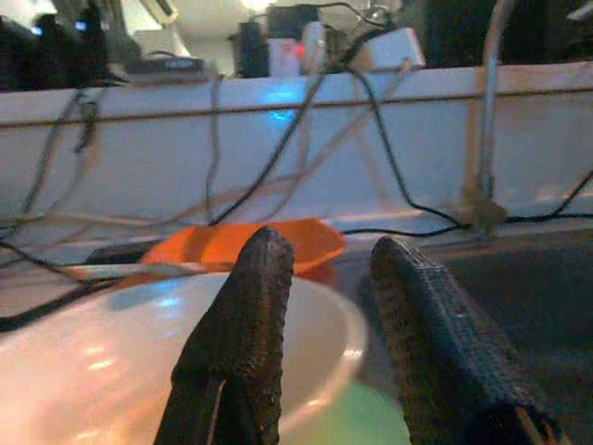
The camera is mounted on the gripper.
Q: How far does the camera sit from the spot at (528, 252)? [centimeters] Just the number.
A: 48.7
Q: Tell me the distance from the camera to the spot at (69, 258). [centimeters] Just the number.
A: 50.2
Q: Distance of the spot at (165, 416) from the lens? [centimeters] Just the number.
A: 5.7
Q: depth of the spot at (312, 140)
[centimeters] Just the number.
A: 52.1
